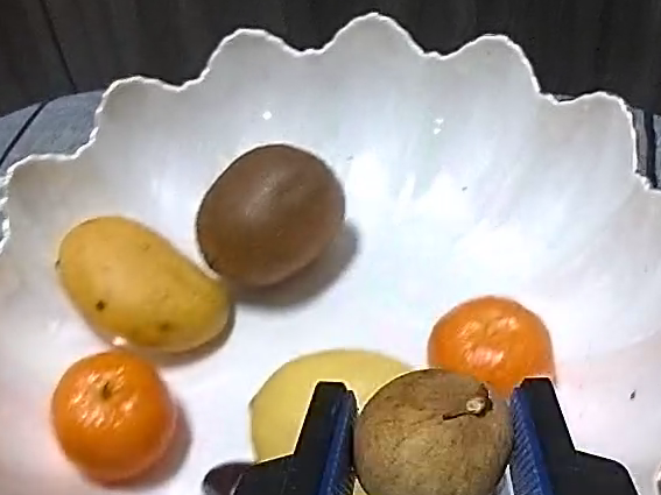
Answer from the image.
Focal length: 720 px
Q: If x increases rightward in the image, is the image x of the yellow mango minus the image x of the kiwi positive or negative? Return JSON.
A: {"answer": "negative"}
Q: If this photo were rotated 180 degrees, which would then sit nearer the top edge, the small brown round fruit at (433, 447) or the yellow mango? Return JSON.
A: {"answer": "the small brown round fruit"}
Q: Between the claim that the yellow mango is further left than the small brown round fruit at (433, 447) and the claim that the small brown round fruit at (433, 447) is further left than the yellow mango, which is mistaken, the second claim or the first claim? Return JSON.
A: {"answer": "the second claim"}
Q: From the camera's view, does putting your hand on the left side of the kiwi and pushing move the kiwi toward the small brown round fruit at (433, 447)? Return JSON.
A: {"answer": "yes"}
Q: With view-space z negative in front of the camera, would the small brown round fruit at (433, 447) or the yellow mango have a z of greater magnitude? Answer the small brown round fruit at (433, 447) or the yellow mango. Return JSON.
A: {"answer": "the yellow mango"}
